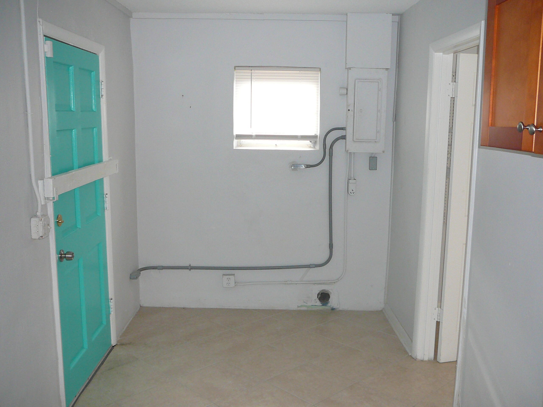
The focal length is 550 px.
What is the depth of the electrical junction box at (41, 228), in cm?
264.8
